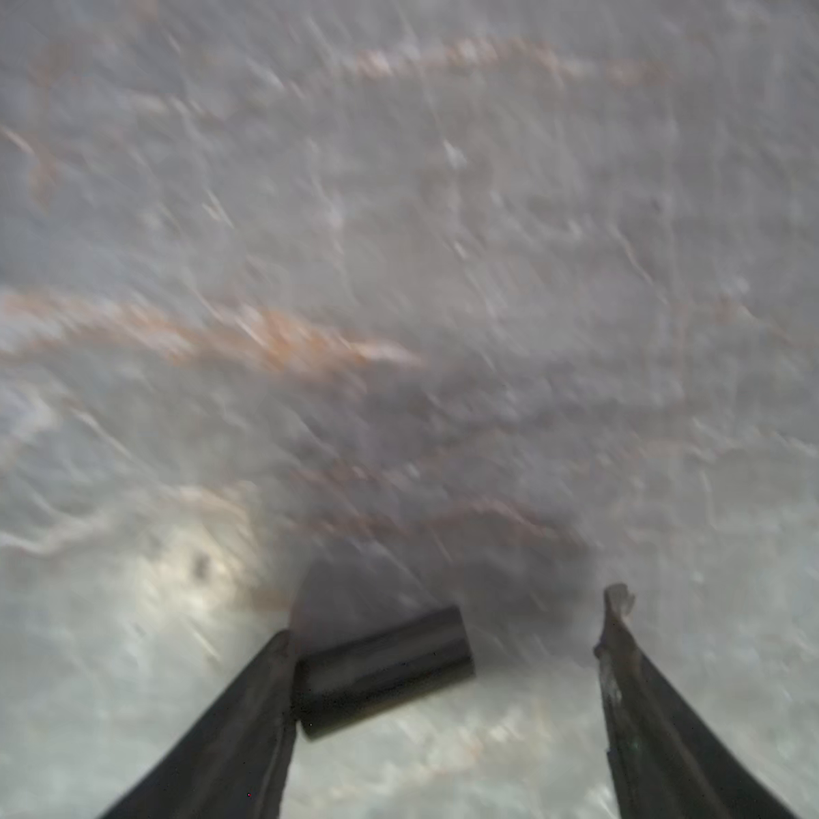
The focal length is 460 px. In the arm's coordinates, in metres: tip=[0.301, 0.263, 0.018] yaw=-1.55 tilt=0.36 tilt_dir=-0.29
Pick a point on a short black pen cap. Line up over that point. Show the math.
Short black pen cap: pixel (383, 669)
Spot straight below the gripper: (443, 646)
Gap right in the image ≈ -0.013 m
Gap up in the image ≈ -0.004 m
Image right, in the arm's axes = (cos(yaw), sin(yaw)) = (cos(-1.55), sin(-1.55)) = (0.021, -1.000)
Image up, in the arm's axes = (-sin(yaw), cos(yaw)) = (1.000, 0.021)
Move = gap right × image right + gap up × image up = -0.013 × (0.021, -1.000) + (-0.004) × (1.000, 0.021) = (-0.004, 0.013) m
New position = tip + move = (0.301, 0.263) + (-0.004, 0.013) = (0.297, 0.276) m
Distance to move = √((-0.004)² + 0.013²) = 0.014 m
Lined up to begin with (within 0.02 m)? 0.014 < 0.02, so yes
